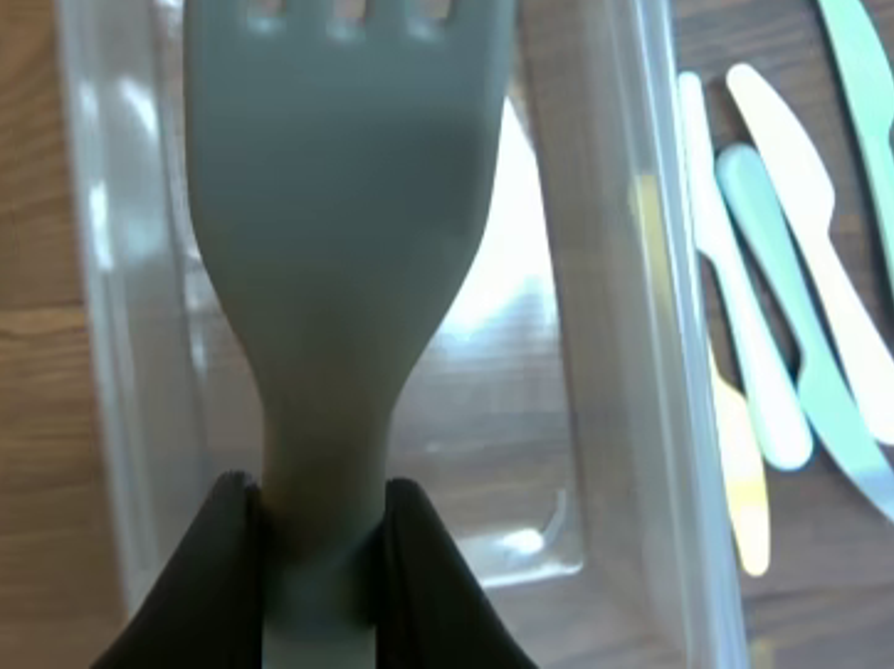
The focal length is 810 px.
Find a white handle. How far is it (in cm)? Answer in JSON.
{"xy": [877, 383], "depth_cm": 34.2}
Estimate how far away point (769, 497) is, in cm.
34.7
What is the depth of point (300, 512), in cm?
8.5
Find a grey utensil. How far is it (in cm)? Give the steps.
Position in the image: (828, 406)
Endpoints: (724, 151), (882, 513)
Span in the image = √((882 - 724)² + (513 - 151)²) = 395 px
Real span ≈ 17.0 cm
Distance = focal length × real span / span in the image = 810 × 17.0 / 395 = 34.9 cm
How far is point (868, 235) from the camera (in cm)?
35.0
